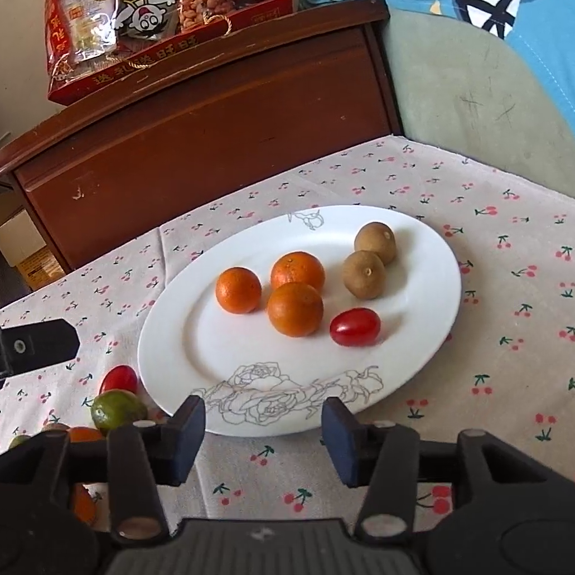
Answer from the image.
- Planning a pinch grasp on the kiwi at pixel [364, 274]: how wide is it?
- 1.0 inches
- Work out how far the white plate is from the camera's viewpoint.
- 8.5 inches
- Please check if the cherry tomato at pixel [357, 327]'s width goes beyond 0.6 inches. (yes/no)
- yes
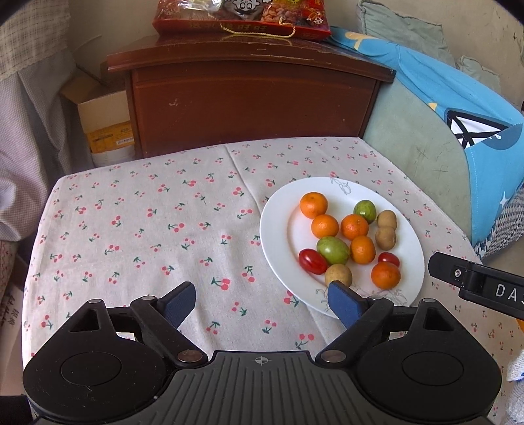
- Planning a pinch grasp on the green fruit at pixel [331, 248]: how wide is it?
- 1.4 inches
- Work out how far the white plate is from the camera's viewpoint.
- 10.4 inches
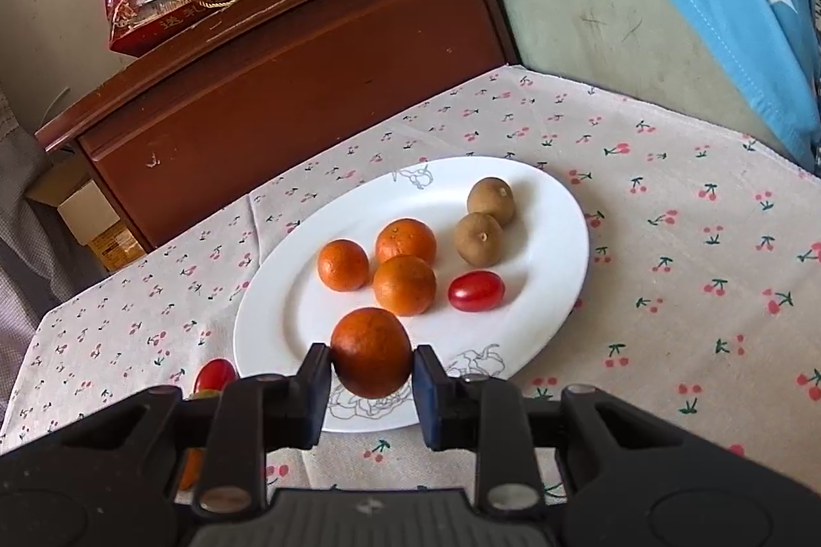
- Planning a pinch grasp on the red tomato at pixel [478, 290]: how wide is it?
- 0.7 inches
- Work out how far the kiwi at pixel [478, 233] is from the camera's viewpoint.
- 9.4 inches
